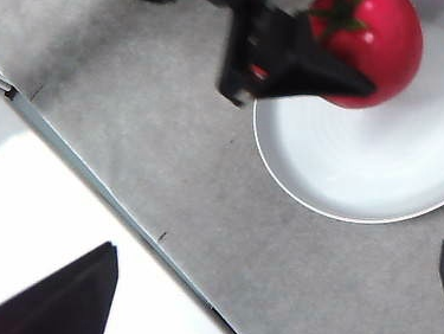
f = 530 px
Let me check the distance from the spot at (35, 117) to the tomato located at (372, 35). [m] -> The distance is about 0.371 metres.
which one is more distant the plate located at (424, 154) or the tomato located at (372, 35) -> The plate is further away.
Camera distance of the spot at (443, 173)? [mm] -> Roughly 345 millimetres from the viewpoint.
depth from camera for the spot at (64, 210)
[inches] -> I'd say 19.1 inches.
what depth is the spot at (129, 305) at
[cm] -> It's roughly 42.4 centimetres from the lens.
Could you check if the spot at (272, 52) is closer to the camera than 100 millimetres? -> No
